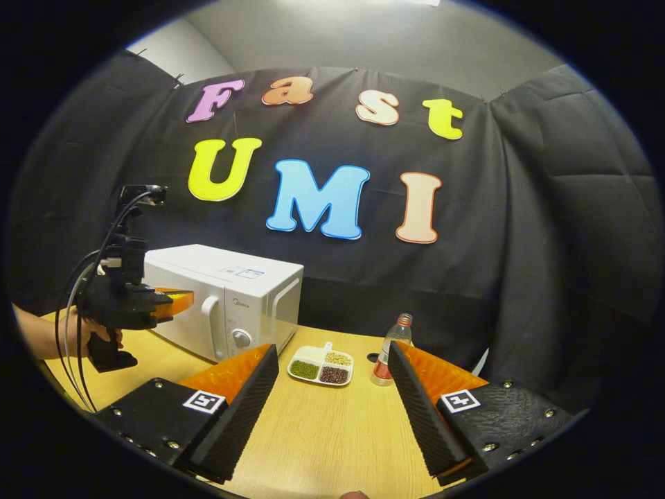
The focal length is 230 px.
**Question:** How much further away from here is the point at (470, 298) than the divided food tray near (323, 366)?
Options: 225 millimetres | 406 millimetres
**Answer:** 225 millimetres

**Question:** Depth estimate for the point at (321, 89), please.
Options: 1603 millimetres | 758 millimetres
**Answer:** 758 millimetres

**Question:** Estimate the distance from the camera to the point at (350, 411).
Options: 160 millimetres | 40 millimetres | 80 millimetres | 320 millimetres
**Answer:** 320 millimetres

